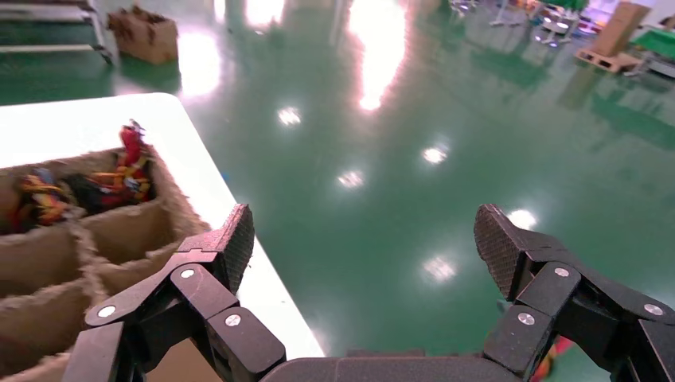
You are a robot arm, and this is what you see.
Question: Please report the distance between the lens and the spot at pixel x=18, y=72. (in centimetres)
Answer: 216.0 cm

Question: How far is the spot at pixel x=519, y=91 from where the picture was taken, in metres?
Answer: 3.527 m

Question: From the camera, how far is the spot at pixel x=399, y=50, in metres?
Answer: 3.719 m

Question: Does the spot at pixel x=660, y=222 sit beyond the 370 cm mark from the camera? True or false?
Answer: false

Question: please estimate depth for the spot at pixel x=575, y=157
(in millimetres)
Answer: 2708 mm

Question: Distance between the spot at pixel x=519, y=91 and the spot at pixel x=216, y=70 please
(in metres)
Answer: 2.919 m

